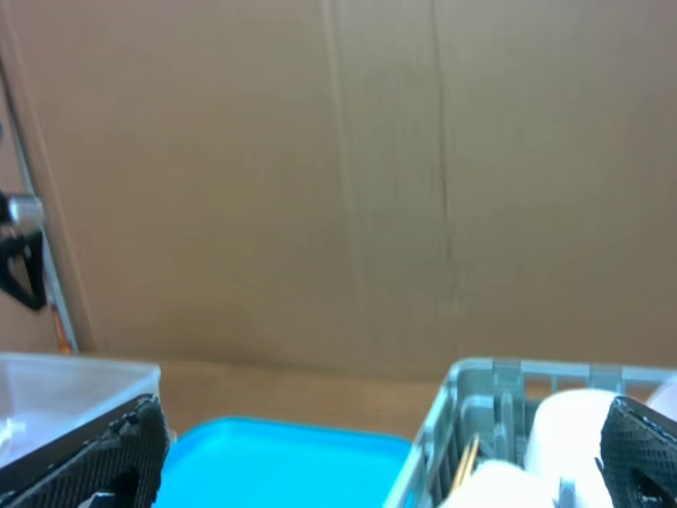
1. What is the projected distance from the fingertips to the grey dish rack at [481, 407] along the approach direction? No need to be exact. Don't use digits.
Thirty-one centimetres
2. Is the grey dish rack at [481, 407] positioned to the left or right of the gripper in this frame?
Right
